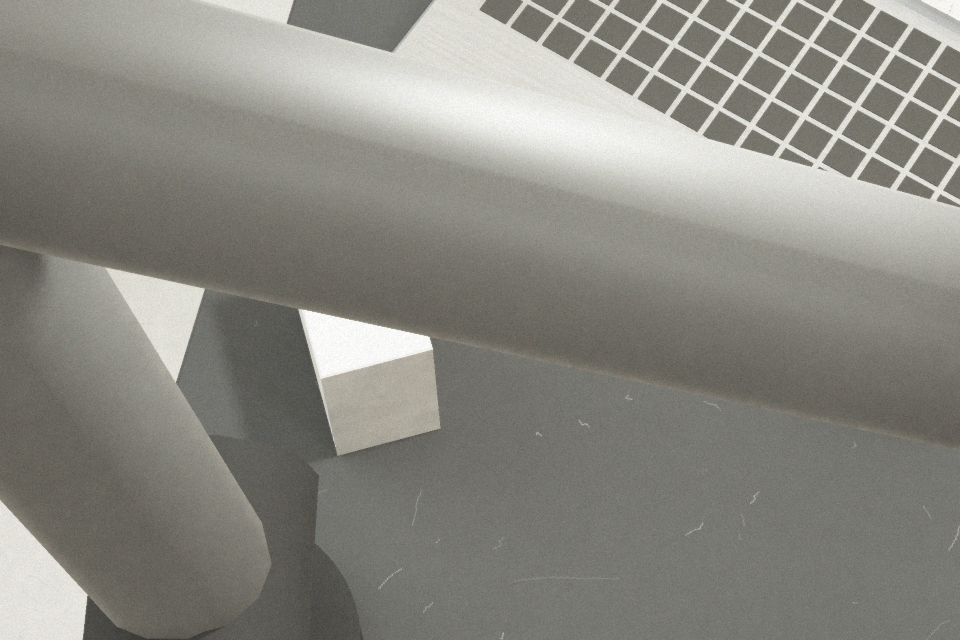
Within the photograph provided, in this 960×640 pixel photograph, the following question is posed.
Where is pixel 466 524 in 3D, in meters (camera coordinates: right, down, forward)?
(-0.006, 0.095, 1.007)

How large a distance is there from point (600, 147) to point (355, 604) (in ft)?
1.562

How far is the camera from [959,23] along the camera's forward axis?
42.97 inches

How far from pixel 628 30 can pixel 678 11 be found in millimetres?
28

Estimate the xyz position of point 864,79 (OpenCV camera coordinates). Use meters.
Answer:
(0.192, -0.120, 1.086)

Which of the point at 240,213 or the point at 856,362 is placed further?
the point at 856,362

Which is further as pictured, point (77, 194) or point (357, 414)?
point (357, 414)

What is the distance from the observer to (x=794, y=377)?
591 mm

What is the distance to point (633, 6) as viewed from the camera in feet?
3.628

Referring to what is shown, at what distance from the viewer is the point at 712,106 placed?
3.550 ft

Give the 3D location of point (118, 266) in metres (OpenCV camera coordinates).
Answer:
(-0.089, -0.013, 0.532)

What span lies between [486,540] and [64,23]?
0.543 metres

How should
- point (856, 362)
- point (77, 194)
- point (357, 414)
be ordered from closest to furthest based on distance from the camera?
point (77, 194)
point (856, 362)
point (357, 414)

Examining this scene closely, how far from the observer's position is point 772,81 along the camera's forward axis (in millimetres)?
1086

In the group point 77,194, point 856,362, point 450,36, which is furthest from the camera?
point 450,36

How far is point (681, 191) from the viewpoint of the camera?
1.854 ft

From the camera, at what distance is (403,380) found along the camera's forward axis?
3.157ft

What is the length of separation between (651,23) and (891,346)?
533 mm

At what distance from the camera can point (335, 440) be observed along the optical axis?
1004 millimetres

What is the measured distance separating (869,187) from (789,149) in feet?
1.538

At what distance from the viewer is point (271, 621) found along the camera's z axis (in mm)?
843

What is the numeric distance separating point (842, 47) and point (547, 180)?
58.2 cm

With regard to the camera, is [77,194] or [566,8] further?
[566,8]
